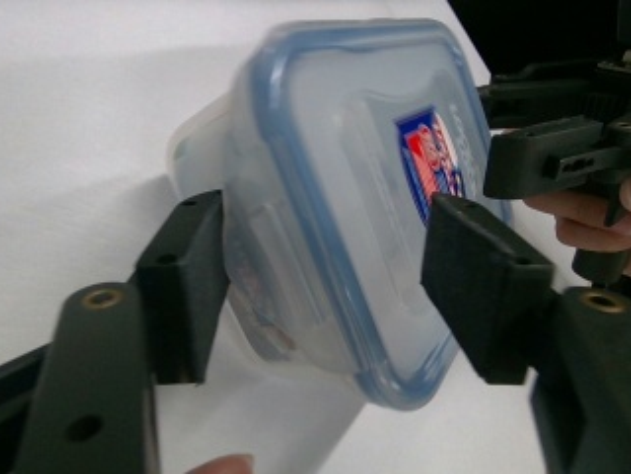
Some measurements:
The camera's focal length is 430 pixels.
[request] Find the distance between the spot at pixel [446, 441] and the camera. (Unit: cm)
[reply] It's roughly 17.7 cm from the lens.
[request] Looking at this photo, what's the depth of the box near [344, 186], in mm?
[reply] Depth: 104 mm.
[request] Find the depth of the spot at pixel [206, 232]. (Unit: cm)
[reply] Somewhere near 8.8 cm.
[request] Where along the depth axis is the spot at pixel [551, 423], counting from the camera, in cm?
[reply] I'd estimate 7.0 cm.
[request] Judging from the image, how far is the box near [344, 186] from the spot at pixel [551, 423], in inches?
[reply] About 2.5 in.
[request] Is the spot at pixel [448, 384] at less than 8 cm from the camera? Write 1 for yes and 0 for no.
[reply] 0
